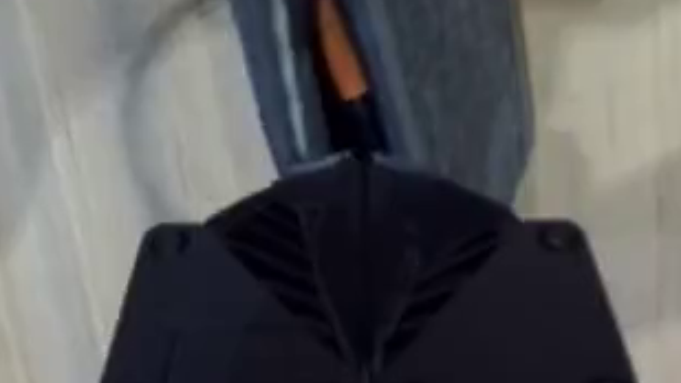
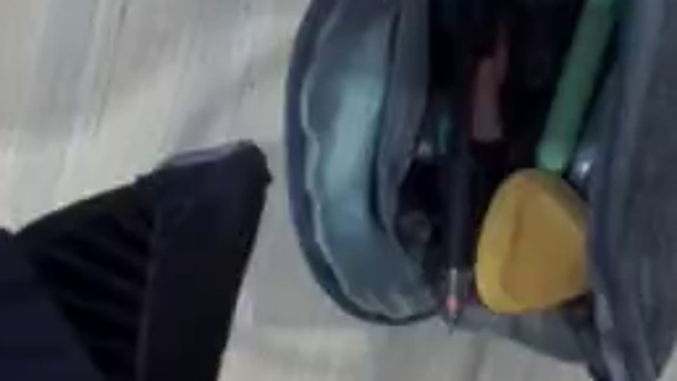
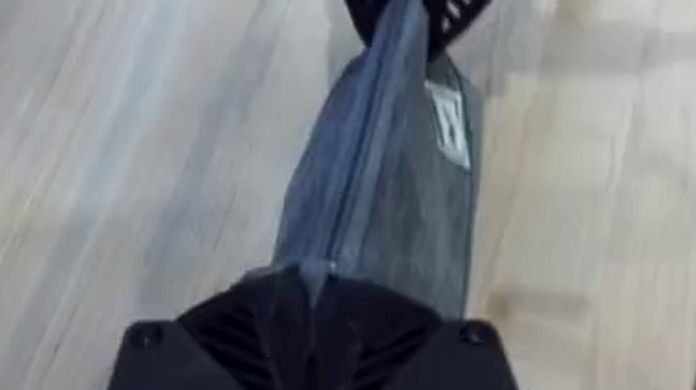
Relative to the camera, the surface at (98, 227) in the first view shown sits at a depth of 13.3 in.
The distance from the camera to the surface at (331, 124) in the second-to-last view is 8.8 in.
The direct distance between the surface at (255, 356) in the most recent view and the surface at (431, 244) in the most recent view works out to 4.4 in.
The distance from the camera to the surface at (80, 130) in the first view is 12.7 in.
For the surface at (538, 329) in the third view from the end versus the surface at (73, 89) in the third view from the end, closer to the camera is the surface at (538, 329) in the third view from the end.
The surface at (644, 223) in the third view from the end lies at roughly 12.3 in from the camera.
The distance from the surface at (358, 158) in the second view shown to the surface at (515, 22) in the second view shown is 2.4 in.
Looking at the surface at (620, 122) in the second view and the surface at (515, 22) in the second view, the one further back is the surface at (515, 22) in the second view.
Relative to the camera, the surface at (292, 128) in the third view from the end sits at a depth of 8.5 in.
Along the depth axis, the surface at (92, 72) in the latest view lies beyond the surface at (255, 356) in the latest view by 8.6 in.
